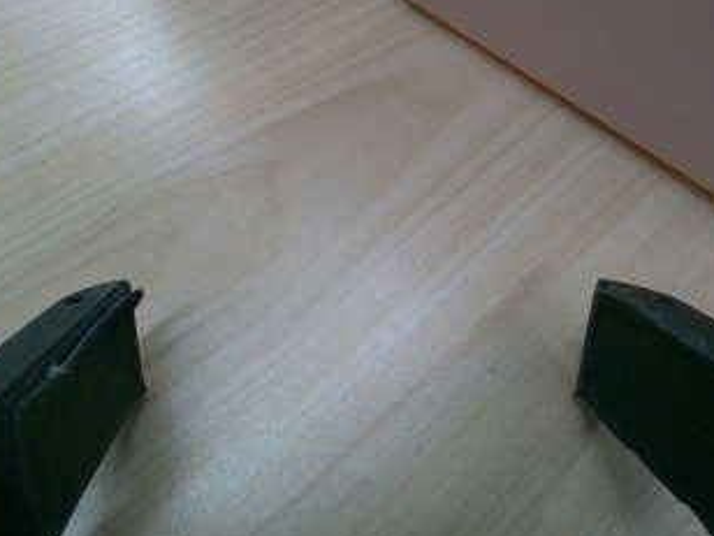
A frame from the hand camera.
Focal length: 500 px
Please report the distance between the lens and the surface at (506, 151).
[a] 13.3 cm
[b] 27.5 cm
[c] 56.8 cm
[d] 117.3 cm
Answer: [a] 13.3 cm
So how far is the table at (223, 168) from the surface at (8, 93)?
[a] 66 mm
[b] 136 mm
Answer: [a] 66 mm
